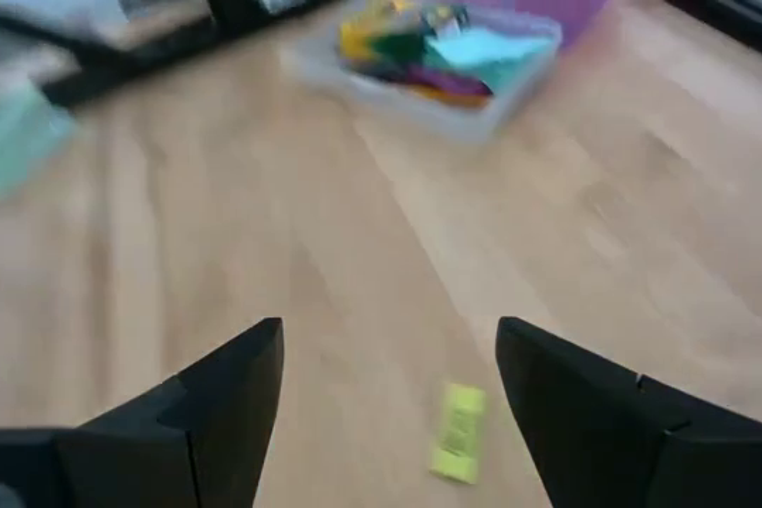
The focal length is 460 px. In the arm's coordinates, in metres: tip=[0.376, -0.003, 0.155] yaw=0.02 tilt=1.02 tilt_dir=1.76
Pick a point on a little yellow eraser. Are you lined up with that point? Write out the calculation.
Little yellow eraser: at (453, 460)
Spot straight below the gripper: (446, 470)
Gap right in the image ≈ 0.005 m
Gap up in the image ≈ 0.004 m
Image right, in the arm's axes = (cos(yaw), sin(yaw)) = (cos(0.02), sin(0.02)) = (1.000, 0.020)
Image up, in the arm's axes = (-sin(yaw), cos(yaw)) = (-0.020, 1.000)
Move = gap right × image right + gap up × image up = 0.005 × (1.000, 0.020) + 0.004 × (-0.020, 1.000) = (0.005, 0.004) m
Goal = tip + move = (0.376, -0.003) + (0.005, 0.004) = (0.381, 0.001) m
Distance to move = √(0.005² + 0.004²) = 0.006 m
Lined up (within 0.02 m)? 0.006 < 0.02, so yes
